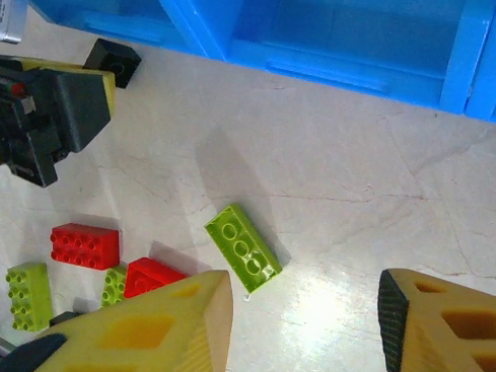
Which way should the camera turn, left or right, for the small green brick @ (116,276) to leave the frame before whatever is at the centre of the current view does?
A. left
B. right
B
Which horizontal direction in the image must a gripper holding the small green brick @ (116,276) go to deliver it to the green lego @ (27,281), left or right?
A. right
B. left
B
